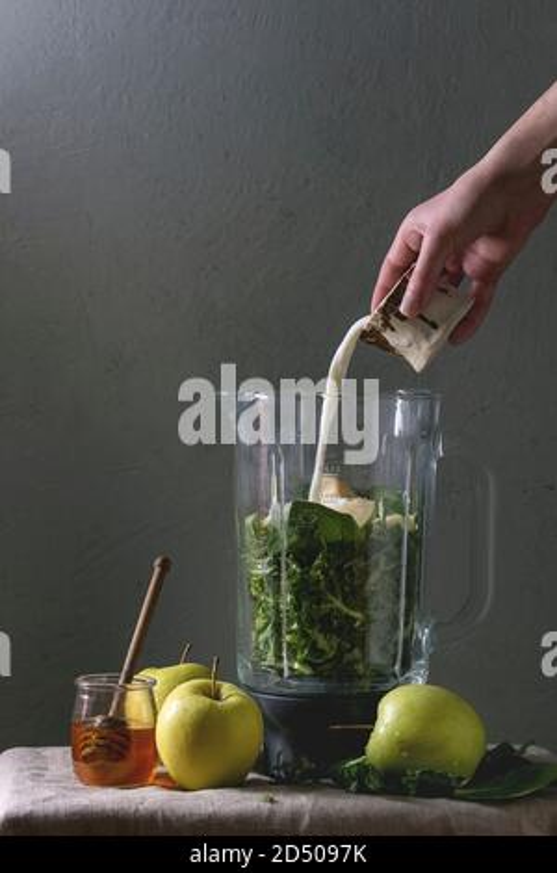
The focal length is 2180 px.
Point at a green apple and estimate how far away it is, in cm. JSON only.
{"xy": [426, 732], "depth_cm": 146.9}
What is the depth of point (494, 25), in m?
1.79
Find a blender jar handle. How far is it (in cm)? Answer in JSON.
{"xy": [476, 545], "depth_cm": 163.2}
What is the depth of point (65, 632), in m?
1.76
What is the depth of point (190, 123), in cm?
177.6
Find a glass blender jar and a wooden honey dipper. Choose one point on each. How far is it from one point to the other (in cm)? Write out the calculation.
Glass blender jar: pixel (333, 573), depth ~ 152.0 cm
Wooden honey dipper: pixel (112, 723), depth ~ 150.2 cm
Difference in the image plane ~ 18.4 cm
Depth difference = 152.0 - 150.2 = 1.8 cm
Straight-line distance = sqrt(difference in the image plane**2 + depth difference**2) = sqrt(18.4**2 + 1.8**2) = 18.5 cm
